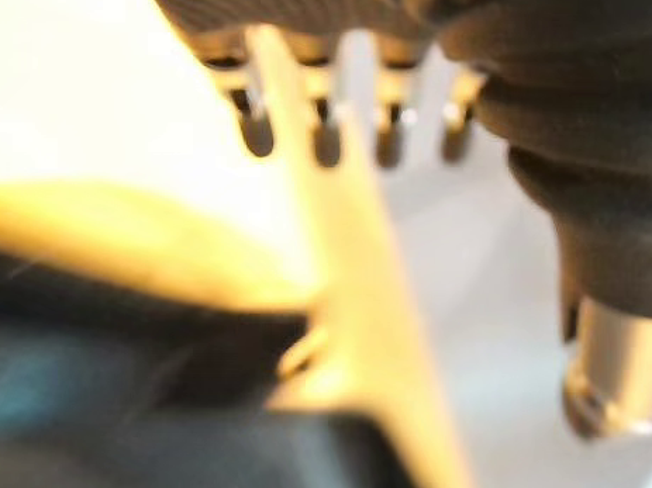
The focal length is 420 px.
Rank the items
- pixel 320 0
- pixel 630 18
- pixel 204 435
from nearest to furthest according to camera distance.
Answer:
1. pixel 630 18
2. pixel 320 0
3. pixel 204 435

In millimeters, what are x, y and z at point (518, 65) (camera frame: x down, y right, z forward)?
(-27, 29, 64)

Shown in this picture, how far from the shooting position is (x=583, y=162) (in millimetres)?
65

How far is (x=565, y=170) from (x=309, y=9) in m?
0.060

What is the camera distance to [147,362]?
117 mm

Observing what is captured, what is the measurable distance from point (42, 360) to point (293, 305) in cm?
10.9

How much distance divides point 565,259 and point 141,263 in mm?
113

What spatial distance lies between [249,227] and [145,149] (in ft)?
0.175

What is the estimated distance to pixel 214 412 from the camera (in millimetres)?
129

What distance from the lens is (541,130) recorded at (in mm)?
66

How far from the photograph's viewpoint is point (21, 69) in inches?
5.39

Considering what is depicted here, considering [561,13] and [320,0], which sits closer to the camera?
[561,13]

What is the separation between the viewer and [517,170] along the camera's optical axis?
80 millimetres

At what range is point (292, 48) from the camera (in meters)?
0.105

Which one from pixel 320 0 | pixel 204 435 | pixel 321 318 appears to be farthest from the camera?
pixel 321 318

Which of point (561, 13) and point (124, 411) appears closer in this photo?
point (561, 13)

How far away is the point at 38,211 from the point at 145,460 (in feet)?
0.226

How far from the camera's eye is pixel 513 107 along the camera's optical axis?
0.069 meters

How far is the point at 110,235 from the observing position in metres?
0.126

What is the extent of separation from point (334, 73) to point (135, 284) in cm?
9.0

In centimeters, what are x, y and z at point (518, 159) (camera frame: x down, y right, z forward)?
(-1.6, 3.6, 7.9)

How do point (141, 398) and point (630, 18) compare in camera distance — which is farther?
point (141, 398)

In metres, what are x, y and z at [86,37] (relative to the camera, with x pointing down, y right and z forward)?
(-0.075, -0.086, 0.158)
